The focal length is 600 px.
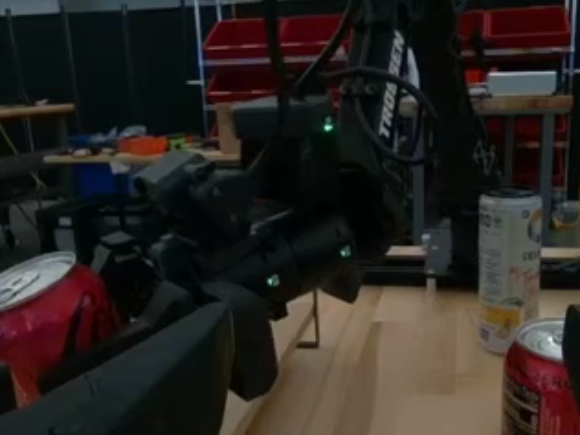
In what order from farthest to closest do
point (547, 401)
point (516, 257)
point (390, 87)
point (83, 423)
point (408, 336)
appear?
point (408, 336), point (516, 257), point (390, 87), point (547, 401), point (83, 423)

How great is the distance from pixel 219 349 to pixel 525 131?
3413mm

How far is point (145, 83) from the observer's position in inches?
154.96

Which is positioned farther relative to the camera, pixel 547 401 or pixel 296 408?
pixel 296 408

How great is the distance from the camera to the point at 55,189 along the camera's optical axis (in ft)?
12.382

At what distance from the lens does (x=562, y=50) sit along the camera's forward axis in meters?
3.349

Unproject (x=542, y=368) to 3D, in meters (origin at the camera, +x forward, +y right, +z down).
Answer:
(0.289, 0.129, 0.077)

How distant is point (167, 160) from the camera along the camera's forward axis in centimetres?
36.2

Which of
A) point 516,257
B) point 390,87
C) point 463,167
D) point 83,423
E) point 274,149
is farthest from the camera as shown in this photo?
point 463,167

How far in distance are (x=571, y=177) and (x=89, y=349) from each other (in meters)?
3.744

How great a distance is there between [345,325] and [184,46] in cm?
349.7

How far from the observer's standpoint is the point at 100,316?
0.315 metres

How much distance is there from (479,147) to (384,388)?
301 millimetres

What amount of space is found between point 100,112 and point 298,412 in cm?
385.2

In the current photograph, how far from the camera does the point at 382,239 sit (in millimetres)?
430

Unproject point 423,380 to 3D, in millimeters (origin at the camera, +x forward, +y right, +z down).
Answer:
(511, 118, 144)

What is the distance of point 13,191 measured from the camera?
3.827 m

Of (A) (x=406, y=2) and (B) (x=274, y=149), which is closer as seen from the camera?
(B) (x=274, y=149)

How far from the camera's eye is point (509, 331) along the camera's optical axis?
0.536 m

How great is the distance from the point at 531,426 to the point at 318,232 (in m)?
0.172

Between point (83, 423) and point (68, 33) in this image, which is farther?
point (68, 33)

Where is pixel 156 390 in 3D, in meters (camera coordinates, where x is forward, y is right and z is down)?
(0.073, -0.016, 0.021)

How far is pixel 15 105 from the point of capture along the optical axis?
383.0 cm
